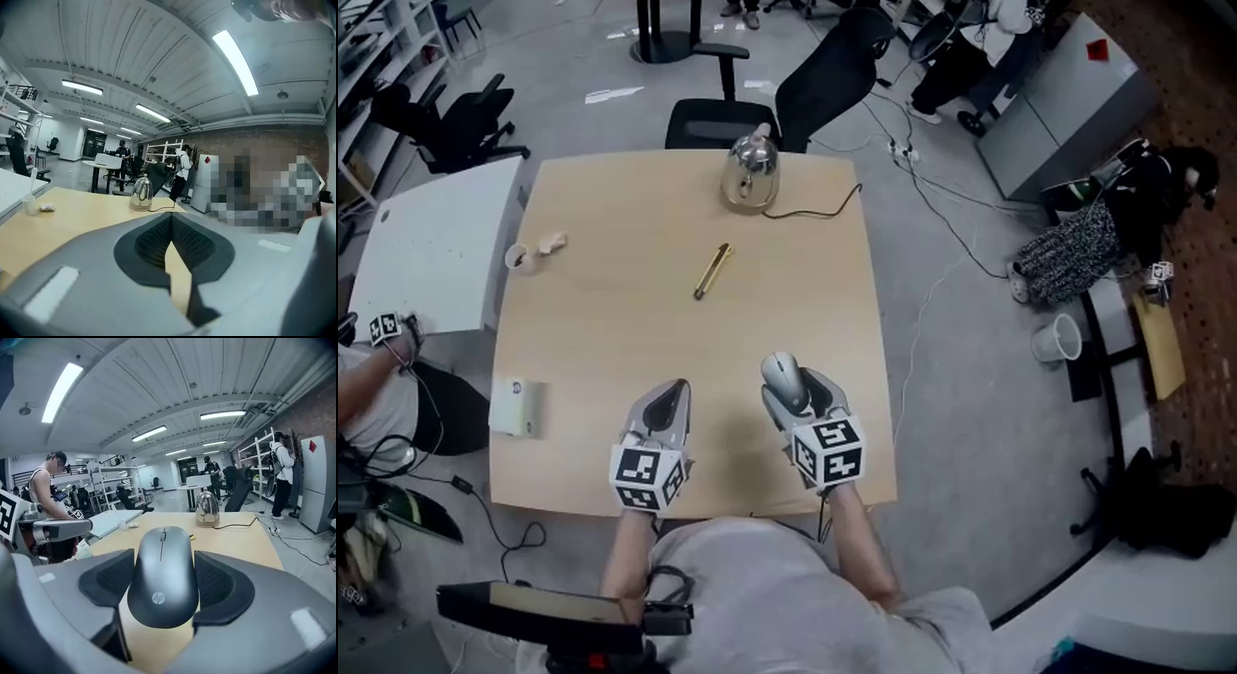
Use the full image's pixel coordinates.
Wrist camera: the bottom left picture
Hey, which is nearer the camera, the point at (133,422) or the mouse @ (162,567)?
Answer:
The mouse @ (162,567), I think.
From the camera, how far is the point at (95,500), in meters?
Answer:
Looks like 3.916 meters.
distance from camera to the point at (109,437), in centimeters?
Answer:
Its depth is about 261.8 centimeters.
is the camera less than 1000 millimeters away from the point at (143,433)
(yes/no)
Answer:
no
